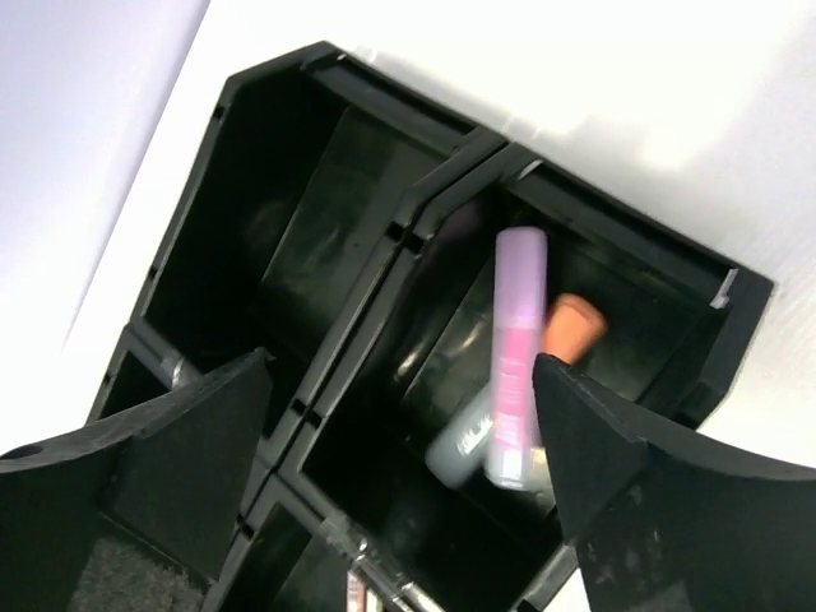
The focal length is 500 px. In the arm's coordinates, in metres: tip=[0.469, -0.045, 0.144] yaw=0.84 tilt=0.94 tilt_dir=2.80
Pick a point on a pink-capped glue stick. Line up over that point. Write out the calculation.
Pink-capped glue stick: pixel (519, 293)
Going straight down, the gripper lands at: (498, 340)
Offset right in the picture ≈ 0.009 m
Offset up in the picture ≈ 0.021 m
Picture right, in the arm's axes = (cos(yaw), sin(yaw)) = (cos(0.84), sin(0.84)) = (0.667, 0.745)
Picture up, in the arm's axes = (-sin(yaw), cos(yaw)) = (-0.745, 0.667)
Move = offset right · picture right + offset up · picture up = 0.009 · (0.667, 0.745) + 0.021 · (-0.745, 0.667) = (-0.010, 0.021) m
Goal = tip + move = (0.469, -0.045) + (-0.010, 0.021) = (0.459, -0.024) m
Distance to move = √((-0.010)² + 0.021²) = 0.023 m
Lined up before the move (within 0.02 m)? 0.023 ≥ 0.02, so no
